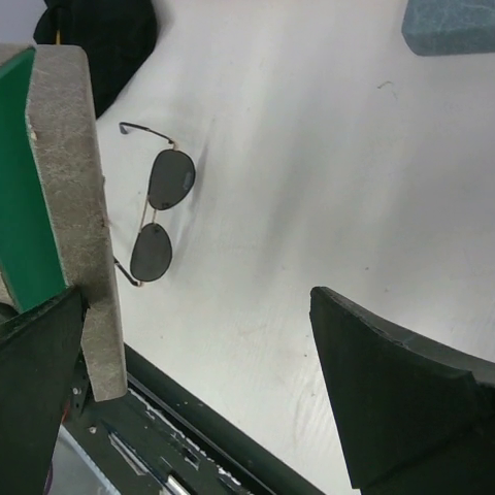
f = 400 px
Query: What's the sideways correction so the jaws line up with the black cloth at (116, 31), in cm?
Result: left: 10.1
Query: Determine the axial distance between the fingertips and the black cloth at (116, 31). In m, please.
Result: 0.428
